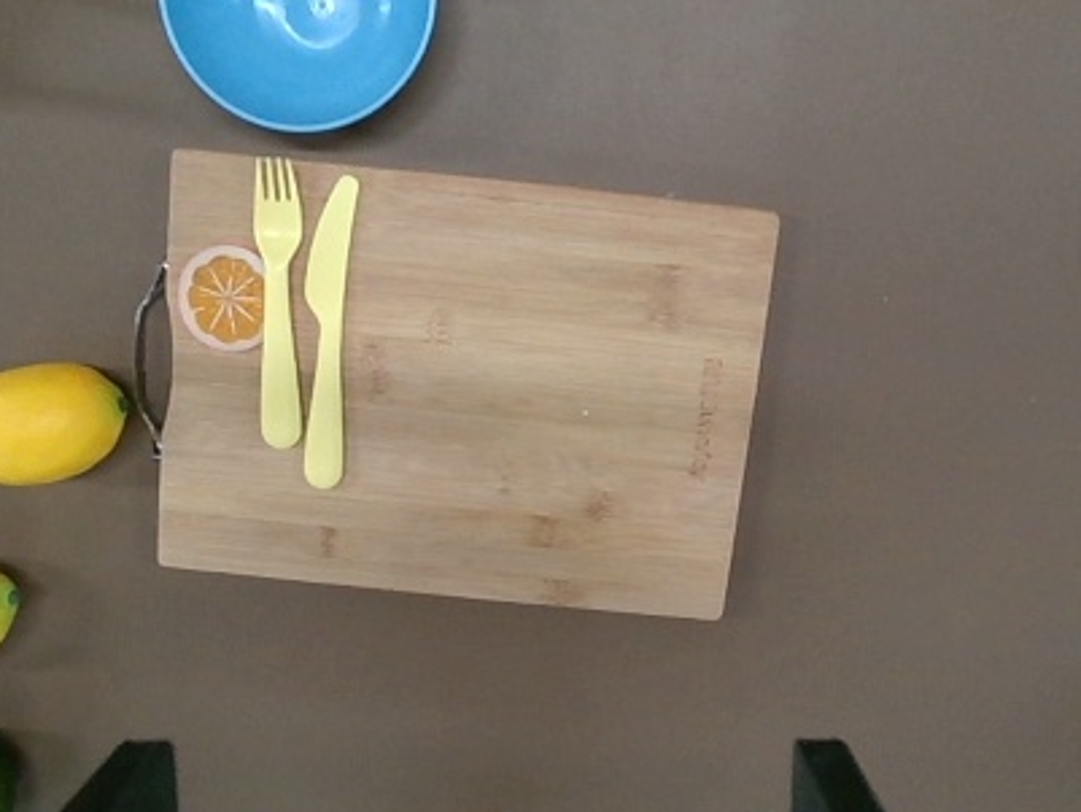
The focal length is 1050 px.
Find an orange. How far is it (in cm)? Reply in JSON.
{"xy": [225, 276], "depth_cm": 56.7}
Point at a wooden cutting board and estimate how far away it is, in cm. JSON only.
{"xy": [553, 343], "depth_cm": 58.0}
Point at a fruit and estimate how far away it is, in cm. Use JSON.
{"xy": [39, 424], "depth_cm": 54.7}
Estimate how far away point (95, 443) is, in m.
0.565
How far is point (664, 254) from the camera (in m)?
0.572
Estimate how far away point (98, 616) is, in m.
0.619
